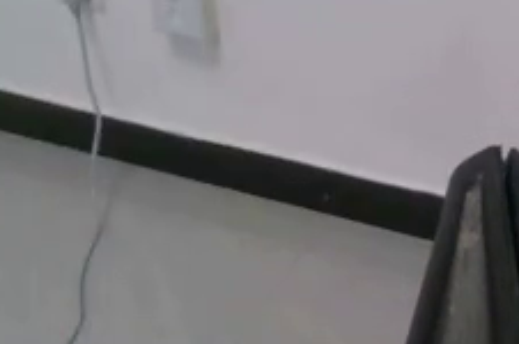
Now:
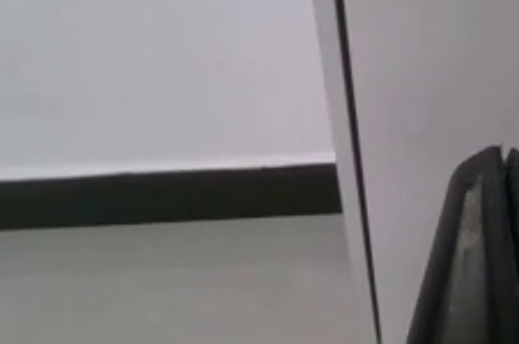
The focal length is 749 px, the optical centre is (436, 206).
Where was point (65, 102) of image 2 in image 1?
[425, 126]
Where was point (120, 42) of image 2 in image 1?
[482, 93]
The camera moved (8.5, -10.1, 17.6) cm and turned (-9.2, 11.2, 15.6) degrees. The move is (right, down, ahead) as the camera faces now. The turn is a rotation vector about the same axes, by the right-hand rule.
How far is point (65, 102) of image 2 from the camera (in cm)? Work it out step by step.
Same point in image 1: (425, 126)
Lens distortion: small
Corrected for the turn = (425, 126) rotated by (9.2, -11.2, -15.6) degrees = (236, 26)
Shift in x = 236 - 65 = 171 px
Pixels from centre = 236 - 436 = -200 px
Depth = (focal length · move right - pixels from centre · move ahead) / shift = (749 · 8.5 - (-200) · 17.6) / 171 = (6366.5 - (-3520)) / 171 = 9886.5 / 171 = 57.8 cm
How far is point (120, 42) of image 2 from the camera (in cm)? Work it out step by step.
Same point in image 1: (482, 93)
Lens distortion: small
Corrected for the turn = (482, 93) rotated by (9.2, -11.2, -15.6) degrees = (284, -23)
Shift in x = 284 - 120 = 164 px
Pixels from centre = 284 - 436 = -152 px
Depth = (focal length · move right - pixels from centre · move ahead) / shift = (749 · 8.5 - (-152) · 17.6) / 164 = (6366.5 - (-2675.2)) / 164 = 9041.7 / 164 = 55.1 cm
